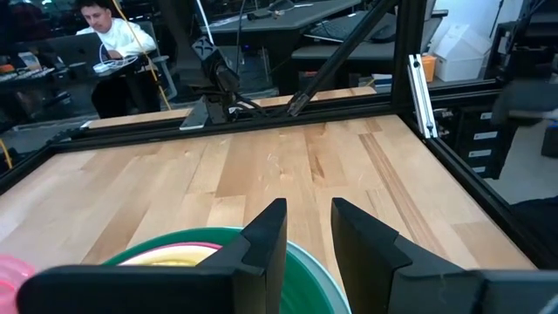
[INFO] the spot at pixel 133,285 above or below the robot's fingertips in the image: below
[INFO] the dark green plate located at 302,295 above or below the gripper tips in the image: below
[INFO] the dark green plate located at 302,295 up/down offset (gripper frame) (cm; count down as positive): 13
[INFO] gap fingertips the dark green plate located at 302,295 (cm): 15
